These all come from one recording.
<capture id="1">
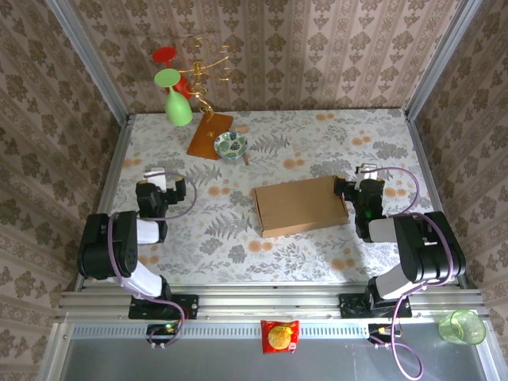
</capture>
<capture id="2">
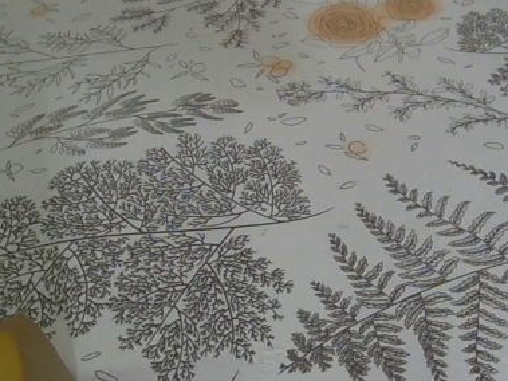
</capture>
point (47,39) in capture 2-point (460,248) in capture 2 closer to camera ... point (460,248) in capture 2
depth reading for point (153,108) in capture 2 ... 250 millimeters
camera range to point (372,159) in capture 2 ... 222 millimeters
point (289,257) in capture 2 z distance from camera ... 195 millimeters
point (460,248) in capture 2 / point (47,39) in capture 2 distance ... 239 millimeters
